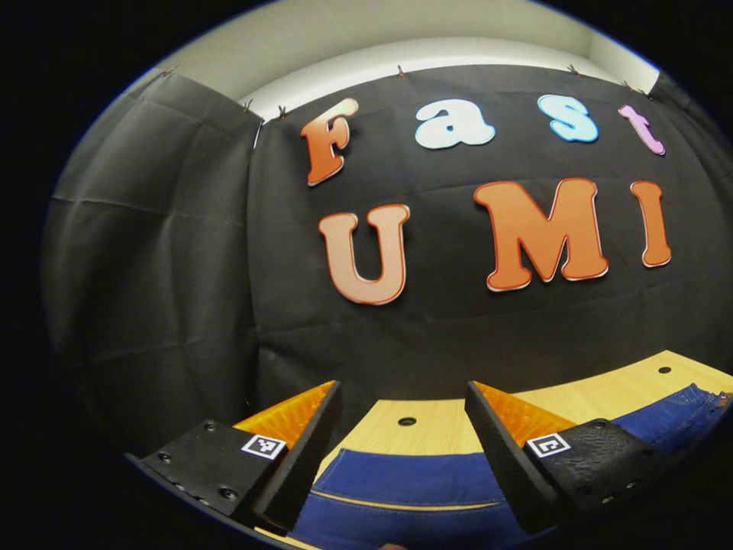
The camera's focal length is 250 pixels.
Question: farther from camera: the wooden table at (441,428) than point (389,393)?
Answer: no

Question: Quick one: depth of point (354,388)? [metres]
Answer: 0.809

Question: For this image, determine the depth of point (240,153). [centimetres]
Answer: 79.7

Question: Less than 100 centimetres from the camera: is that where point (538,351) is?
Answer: yes

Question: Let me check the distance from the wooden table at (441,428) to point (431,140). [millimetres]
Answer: 969

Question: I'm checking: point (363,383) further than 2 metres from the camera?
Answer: no

